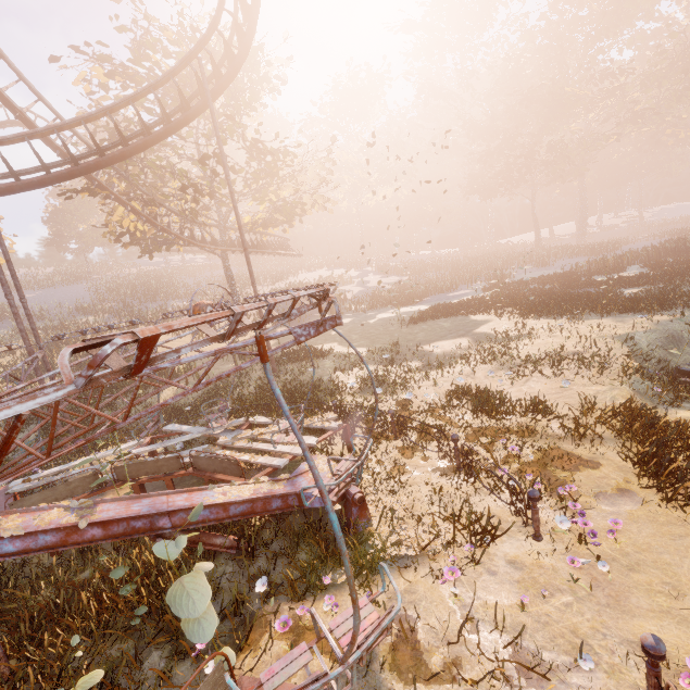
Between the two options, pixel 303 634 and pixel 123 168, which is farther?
pixel 123 168

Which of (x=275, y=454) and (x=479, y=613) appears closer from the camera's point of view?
(x=479, y=613)

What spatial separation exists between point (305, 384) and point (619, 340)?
394 inches

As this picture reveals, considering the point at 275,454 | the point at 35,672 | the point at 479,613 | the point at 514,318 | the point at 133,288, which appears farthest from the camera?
the point at 133,288

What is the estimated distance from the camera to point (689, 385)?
852 cm

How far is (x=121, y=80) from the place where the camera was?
1943cm

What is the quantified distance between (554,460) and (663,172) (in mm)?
85147

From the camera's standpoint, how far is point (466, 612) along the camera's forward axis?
411cm

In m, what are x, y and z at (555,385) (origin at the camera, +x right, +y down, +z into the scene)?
(5.89, 1.13, 9.70)

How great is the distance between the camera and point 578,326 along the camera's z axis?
12807mm

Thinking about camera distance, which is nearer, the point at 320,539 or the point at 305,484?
the point at 320,539

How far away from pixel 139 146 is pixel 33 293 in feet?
155

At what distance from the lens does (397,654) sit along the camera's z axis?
3811 millimetres

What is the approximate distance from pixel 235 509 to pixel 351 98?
186ft

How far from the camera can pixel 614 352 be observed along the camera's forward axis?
9923mm

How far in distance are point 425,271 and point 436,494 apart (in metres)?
39.5

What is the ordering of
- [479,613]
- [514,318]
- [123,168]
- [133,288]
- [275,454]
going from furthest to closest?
1. [133,288]
2. [123,168]
3. [514,318]
4. [275,454]
5. [479,613]

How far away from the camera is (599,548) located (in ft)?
15.0

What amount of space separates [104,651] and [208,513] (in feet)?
6.38

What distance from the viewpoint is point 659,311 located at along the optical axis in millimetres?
12288

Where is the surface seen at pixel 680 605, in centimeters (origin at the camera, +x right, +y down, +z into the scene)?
(361, 281, 372)

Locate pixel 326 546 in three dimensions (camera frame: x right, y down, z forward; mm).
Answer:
(-277, 3029, 5224)

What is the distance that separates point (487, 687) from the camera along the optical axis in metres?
3.36
